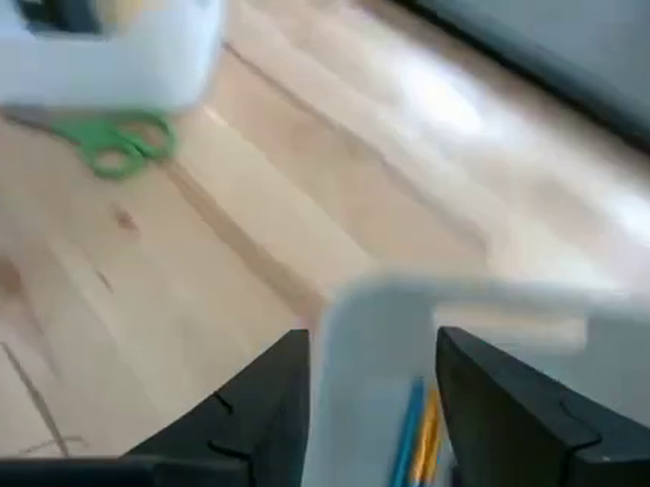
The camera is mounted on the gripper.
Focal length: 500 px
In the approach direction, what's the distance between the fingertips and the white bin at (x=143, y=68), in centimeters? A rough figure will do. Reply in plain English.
The remaining forward travel before the fingers are even with the white bin at (x=143, y=68) is 23 cm.
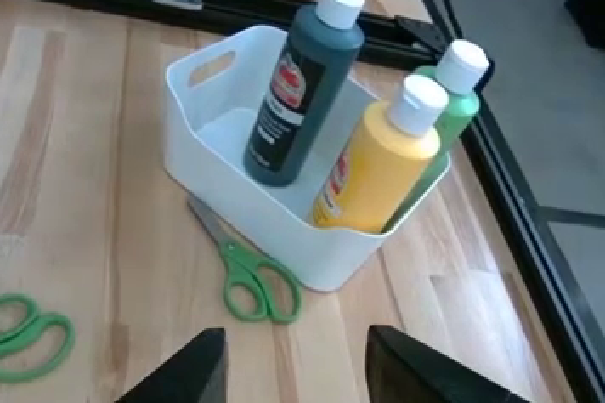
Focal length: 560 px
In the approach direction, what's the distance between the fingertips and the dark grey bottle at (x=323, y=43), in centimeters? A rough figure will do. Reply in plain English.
The remaining forward travel before the fingers are even with the dark grey bottle at (x=323, y=43) is 29 cm.
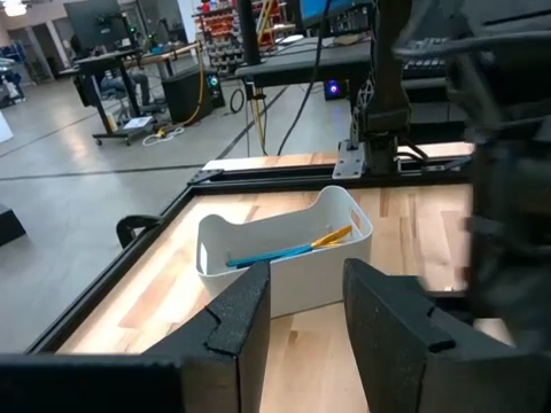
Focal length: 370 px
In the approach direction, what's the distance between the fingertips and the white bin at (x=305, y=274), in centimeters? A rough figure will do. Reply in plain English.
The remaining forward travel before the fingers are even with the white bin at (x=305, y=274) is 25 cm.
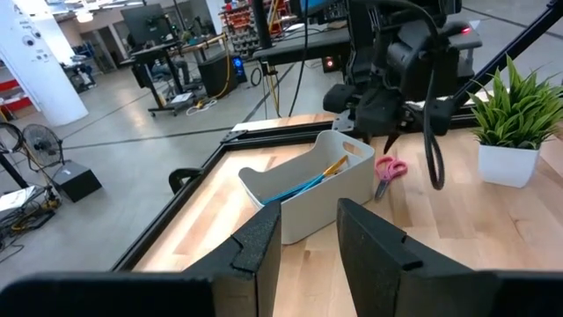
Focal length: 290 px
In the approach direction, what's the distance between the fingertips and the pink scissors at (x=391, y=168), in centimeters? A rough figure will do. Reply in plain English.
The remaining forward travel before the fingers are even with the pink scissors at (x=391, y=168) is 38 cm.
